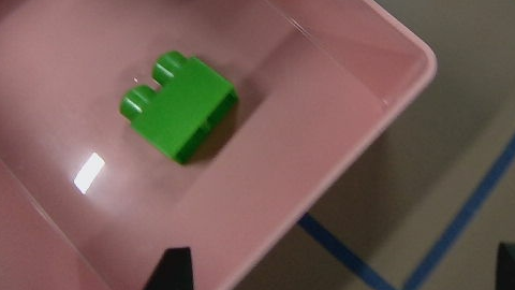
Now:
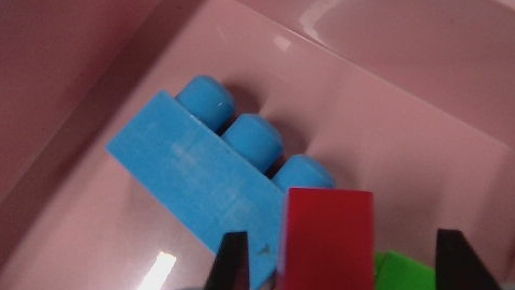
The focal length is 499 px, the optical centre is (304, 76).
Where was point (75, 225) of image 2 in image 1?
[21, 17]
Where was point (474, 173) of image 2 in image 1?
[272, 36]
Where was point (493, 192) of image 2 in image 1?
[279, 48]
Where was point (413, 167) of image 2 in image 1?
[237, 25]
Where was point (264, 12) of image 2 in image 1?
out of view
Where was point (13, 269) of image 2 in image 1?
out of view
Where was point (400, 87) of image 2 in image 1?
out of view
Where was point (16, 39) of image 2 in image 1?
out of view
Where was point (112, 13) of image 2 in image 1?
out of view
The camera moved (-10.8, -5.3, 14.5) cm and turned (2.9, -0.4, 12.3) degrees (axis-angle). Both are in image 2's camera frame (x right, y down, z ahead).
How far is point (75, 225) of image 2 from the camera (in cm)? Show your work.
Same point in image 1: (21, 17)
Lens distortion: small
Corrected for the turn = (21, 17) rotated by (-2.9, 0.4, -12.3) degrees = (23, 103)
Parallax in y = 103 - 225 = -122 px
Pixels from centre = 103 - 76 = 27 px
Depth = (focal length * move down - pixels from centre * move ahead) / parallax = (499 * (-5.3) - 27 * 14.5) / (-122) = (-2644.7 - 391.5) / (-122) = -3036.2 / (-122) = 24.9 cm
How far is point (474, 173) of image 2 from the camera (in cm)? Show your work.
Same point in image 1: (272, 36)
Lens distortion: small
Corrected for the turn = (272, 36) rotated by (-2.9, 0.4, -12.3) degrees = (270, 68)
Parallax in x = 270 - 474 = -204 px
Pixels from centre = 270 - 304 = -34 px
Depth = (focal length * move right - pixels from centre * move ahead) / parallax = (499 * (-10.8) - (-34) * 14.5) / (-204) = (-5389.2 - (-493)) / (-204) = -4896.2 / (-204) = 24.0 cm
